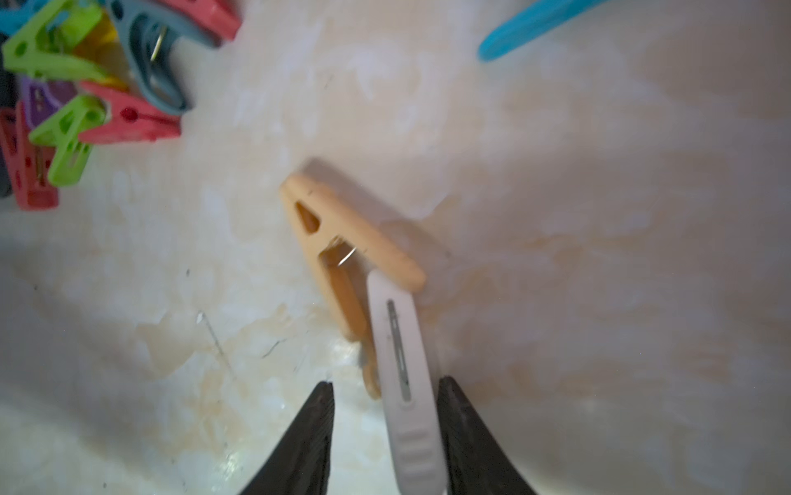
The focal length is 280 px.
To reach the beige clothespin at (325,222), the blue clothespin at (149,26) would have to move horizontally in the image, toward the right.
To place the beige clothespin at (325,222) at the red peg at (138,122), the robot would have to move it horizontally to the left in the image.
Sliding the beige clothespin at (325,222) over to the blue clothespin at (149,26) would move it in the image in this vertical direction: up.
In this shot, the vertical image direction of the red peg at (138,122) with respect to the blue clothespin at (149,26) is down.
